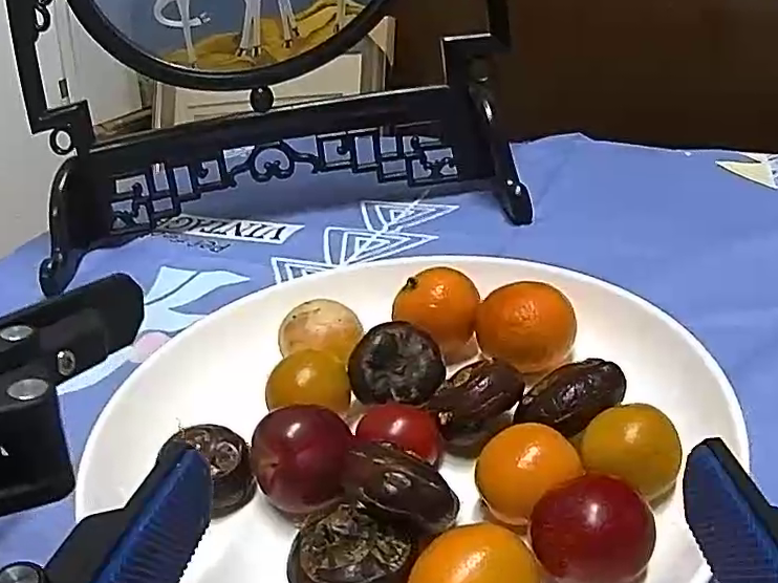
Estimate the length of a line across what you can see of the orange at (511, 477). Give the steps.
Physical size ≈ 3.4 cm
Opposite edges: (485, 501), (560, 434)
Apparent size = √((560 − 485)² + (501 − 434)²) = 101 px
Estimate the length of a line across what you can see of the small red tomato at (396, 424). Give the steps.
Physical size ≈ 3.1 cm
Opposite edges: (364, 413), (442, 442)
Apparent size = √((442 − 364)² + (442 − 413)²) = 83 px
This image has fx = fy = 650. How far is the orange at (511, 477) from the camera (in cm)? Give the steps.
Distance from the camera = focal length × physical size ÷ apparent size = 650 × 3.4 ÷ 101 = 21.9 cm
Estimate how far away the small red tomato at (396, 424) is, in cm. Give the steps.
Distance from the camera = focal length × physical size ÷ apparent size = 650 × 3.1 ÷ 83 = 24.3 cm
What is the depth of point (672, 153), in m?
0.592
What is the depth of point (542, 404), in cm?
23.3
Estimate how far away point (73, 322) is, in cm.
12.1
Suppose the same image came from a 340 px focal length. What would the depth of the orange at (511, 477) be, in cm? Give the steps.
Distance from the camera = focal length × physical size ÷ apparent size = 340 × 3.4 ÷ 101 = 11.4 cm
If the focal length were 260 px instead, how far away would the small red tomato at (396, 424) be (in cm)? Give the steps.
Distance from the camera = focal length × physical size ÷ apparent size = 260 × 3.1 ÷ 83 = 9.7 cm
